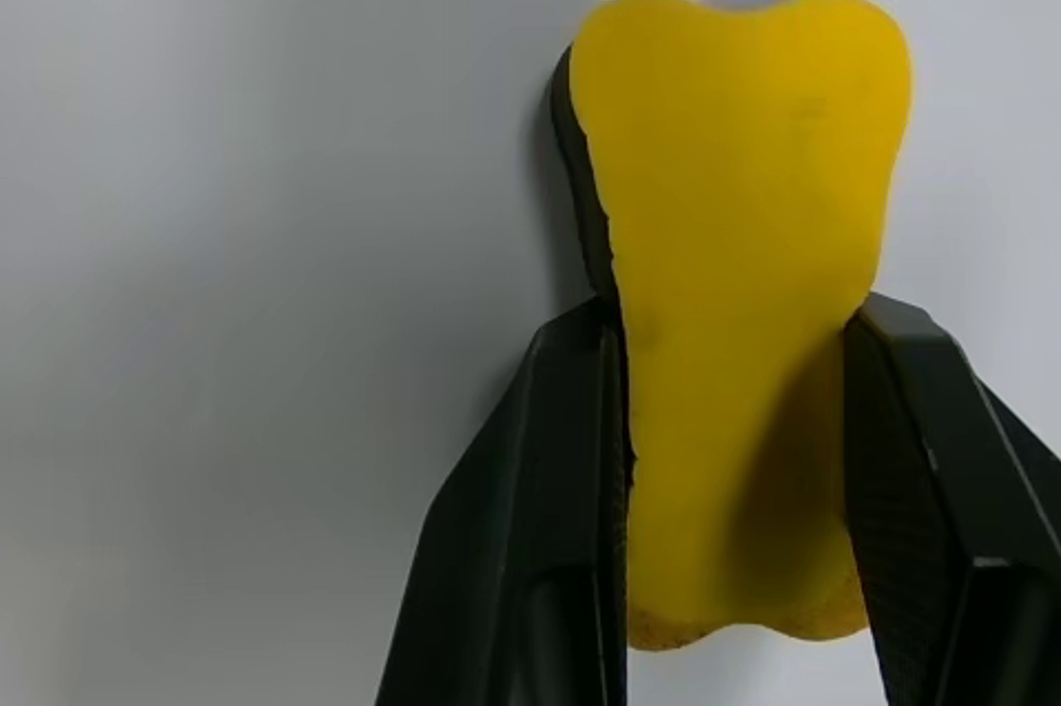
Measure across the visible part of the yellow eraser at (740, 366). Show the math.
Physical span ~ 6.3 cm
Edges: (740, 12), (740, 623)
Apparent span = 623 - 12 = 611 px
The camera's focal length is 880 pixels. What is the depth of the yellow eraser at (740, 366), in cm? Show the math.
Depth = focal length * physical span / apparent span = 880 * 6.3 / 611 = 9.1 cm
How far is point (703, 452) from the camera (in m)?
0.087
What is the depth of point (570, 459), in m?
0.068
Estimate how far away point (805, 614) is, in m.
0.093
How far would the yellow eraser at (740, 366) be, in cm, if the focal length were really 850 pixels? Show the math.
Depth = focal length * physical span / apparent span = 850 * 6.3 / 611 = 8.8 cm
